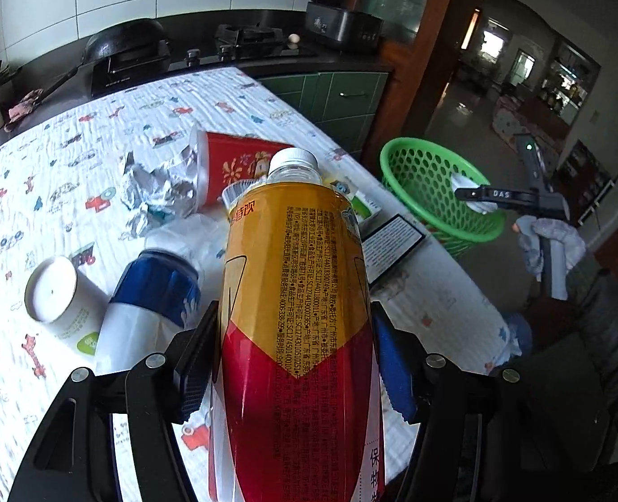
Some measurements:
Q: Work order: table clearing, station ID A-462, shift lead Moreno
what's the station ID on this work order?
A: The station ID is A-462.
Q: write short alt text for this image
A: A gripper holds a bottle over a table scattered with empty containers and crumpled foil, with a kitchen stove behind.
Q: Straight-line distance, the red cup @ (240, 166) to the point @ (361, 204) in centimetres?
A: 12.4
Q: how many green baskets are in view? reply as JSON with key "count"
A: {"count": 1}
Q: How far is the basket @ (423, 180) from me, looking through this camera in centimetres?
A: 57.3
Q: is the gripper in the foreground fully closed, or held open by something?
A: It's held open, with its fingers closed around a bottle.
